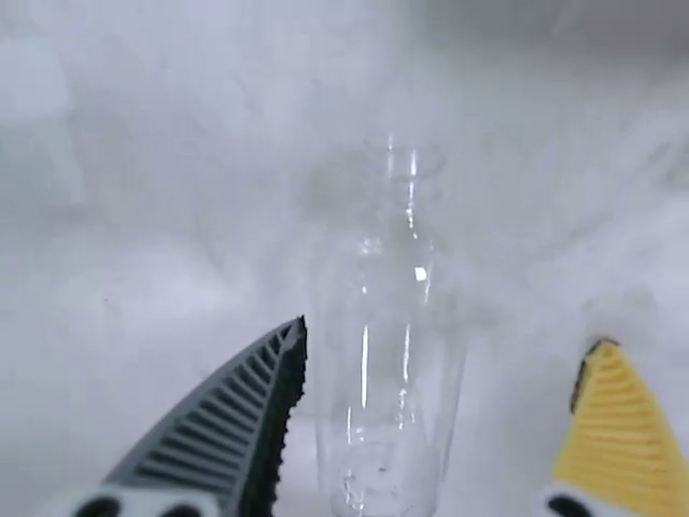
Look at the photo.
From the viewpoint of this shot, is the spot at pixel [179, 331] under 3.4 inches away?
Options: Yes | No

No

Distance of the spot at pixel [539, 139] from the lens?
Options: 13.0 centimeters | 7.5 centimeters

13.0 centimeters

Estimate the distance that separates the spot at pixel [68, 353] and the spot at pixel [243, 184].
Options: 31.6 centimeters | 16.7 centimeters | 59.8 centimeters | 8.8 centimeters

8.8 centimeters

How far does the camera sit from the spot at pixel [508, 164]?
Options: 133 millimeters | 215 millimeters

133 millimeters

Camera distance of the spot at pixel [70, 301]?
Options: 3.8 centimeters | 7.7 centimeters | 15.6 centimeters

15.6 centimeters

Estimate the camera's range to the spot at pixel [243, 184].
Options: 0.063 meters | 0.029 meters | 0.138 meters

0.138 meters

